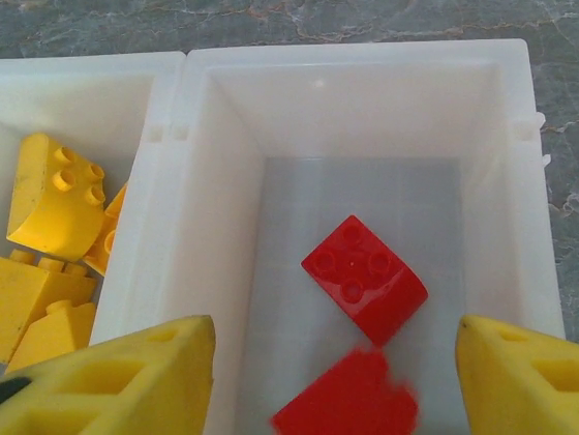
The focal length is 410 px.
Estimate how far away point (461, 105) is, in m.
0.15
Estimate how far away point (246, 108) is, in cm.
16.5
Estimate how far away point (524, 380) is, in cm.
6.3
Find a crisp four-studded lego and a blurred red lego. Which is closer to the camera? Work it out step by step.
Crisp four-studded lego: pixel (364, 278), depth ≈ 16.3 cm
Blurred red lego: pixel (346, 399), depth ≈ 14.1 cm
Comparison: 14.1 < 16.3
Closer to the camera: blurred red lego
